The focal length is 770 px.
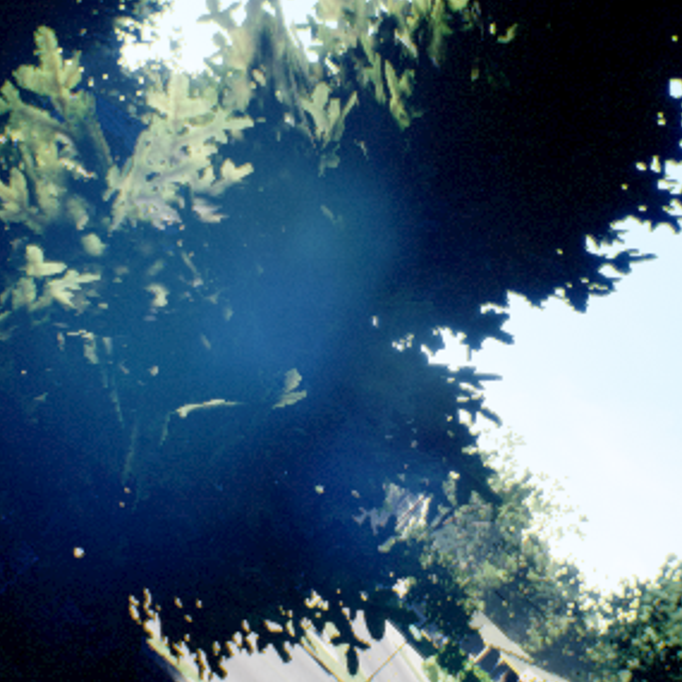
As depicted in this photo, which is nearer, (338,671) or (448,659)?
(338,671)

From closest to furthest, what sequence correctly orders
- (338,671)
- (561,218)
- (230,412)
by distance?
(230,412) → (561,218) → (338,671)

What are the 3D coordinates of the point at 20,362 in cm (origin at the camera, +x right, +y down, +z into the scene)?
(-308, 21, 746)

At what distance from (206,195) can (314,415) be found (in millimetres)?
2219

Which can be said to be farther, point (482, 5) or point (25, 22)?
point (25, 22)

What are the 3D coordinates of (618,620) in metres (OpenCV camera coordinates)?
(15.45, 15.55, 42.04)

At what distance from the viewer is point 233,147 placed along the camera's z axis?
809 centimetres

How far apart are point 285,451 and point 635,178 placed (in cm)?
482

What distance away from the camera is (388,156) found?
7566 mm

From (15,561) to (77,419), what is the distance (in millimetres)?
2747

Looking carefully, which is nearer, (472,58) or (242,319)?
(472,58)

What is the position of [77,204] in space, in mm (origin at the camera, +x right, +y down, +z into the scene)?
(-2454, -1276, 7236)

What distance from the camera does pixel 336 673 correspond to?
23.2 m

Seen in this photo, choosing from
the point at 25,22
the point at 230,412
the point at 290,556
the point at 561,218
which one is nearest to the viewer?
the point at 230,412

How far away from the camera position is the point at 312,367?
295 inches

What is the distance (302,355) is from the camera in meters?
7.03

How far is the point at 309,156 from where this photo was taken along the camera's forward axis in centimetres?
741

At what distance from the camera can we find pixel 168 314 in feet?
24.8

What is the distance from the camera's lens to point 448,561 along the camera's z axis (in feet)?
201

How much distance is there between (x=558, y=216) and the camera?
7241 millimetres

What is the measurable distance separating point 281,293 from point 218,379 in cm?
232

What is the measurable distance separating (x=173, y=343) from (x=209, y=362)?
2.62ft

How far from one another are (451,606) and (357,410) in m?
58.4
